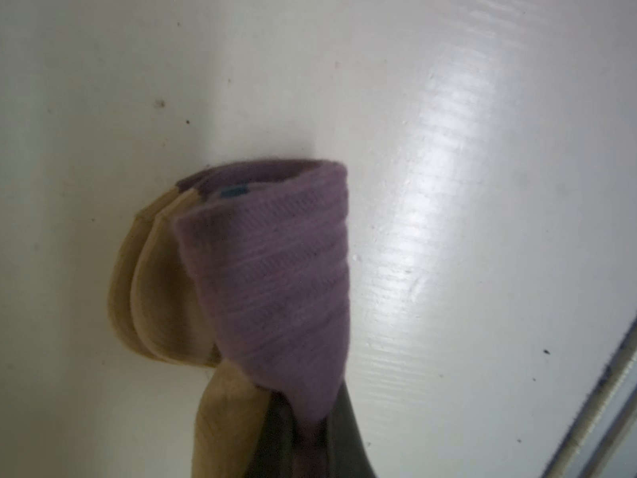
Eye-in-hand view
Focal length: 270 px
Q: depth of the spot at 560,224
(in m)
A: 0.114 m
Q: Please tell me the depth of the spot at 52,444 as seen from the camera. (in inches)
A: 5.5 in
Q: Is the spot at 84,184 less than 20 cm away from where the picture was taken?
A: Yes
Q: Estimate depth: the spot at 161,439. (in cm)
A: 14.0 cm
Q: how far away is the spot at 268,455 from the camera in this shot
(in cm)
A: 6.0 cm
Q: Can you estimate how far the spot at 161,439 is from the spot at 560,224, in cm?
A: 21.5 cm
